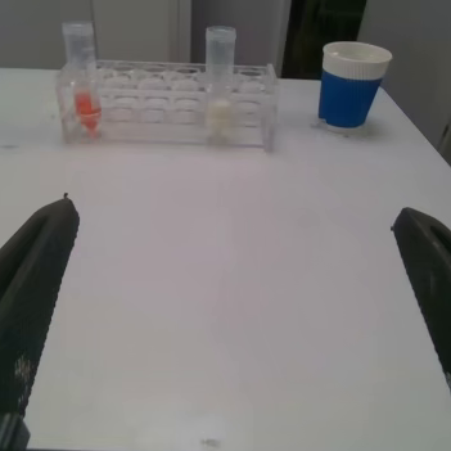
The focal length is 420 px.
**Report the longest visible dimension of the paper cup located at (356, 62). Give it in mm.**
around 101 millimetres

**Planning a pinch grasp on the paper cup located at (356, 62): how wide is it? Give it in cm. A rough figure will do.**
around 6 centimetres

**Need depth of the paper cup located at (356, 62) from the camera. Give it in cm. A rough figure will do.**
around 45 centimetres

